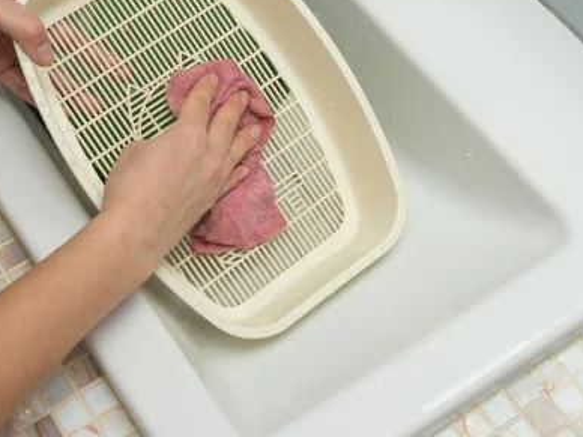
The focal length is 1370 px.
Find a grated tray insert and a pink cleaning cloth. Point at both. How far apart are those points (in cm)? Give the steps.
Grated tray insert: pixel (137, 107), depth ~ 111.9 cm
Pink cleaning cloth: pixel (254, 189), depth ~ 107.9 cm
Difference in the image plane ~ 11.5 cm
Depth difference = 111.9 - 107.9 = 4.0 cm
Straight-line distance = sqrt(difference in the image plane**2 + depth difference**2) = sqrt(11.5**2 + 4.0**2) = 12.2 cm
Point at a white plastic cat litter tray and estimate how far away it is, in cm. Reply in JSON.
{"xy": [277, 45], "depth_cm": 115.8}
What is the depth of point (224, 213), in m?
1.067
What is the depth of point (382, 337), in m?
1.059
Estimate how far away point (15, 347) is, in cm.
91.3
